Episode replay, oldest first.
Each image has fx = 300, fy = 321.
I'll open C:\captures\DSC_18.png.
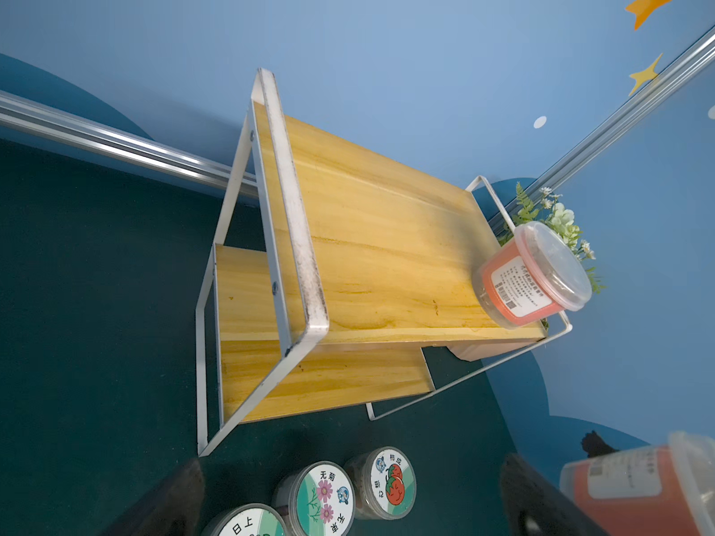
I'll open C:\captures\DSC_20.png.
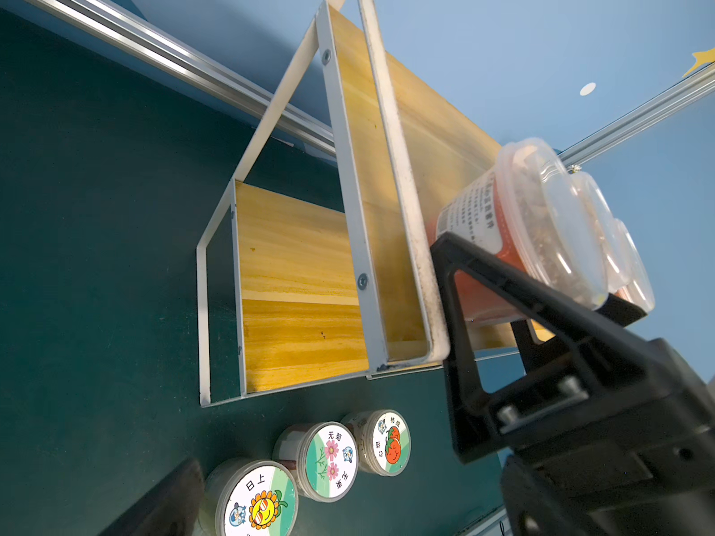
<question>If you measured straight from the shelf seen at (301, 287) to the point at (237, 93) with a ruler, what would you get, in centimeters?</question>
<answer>30.5 cm.</answer>
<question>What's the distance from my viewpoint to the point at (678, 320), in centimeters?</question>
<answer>57.7 cm.</answer>
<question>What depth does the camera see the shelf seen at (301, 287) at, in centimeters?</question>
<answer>31.4 cm.</answer>
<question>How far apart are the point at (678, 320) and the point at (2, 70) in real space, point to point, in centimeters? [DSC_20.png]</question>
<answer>107.2 cm.</answer>
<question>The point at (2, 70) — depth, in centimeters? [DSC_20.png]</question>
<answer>33.8 cm.</answer>
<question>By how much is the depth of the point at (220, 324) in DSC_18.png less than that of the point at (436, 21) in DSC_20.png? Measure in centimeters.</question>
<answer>13.6 cm.</answer>
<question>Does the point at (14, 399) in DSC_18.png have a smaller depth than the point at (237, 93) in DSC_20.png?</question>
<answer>Yep.</answer>
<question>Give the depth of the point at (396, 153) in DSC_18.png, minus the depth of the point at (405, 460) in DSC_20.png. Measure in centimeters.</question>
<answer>19.7 cm.</answer>
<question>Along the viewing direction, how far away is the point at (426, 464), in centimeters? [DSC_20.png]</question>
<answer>55.8 cm.</answer>
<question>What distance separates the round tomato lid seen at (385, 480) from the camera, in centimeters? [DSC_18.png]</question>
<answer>38.9 cm.</answer>
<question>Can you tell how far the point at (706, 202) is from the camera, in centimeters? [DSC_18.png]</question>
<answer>54.7 cm.</answer>
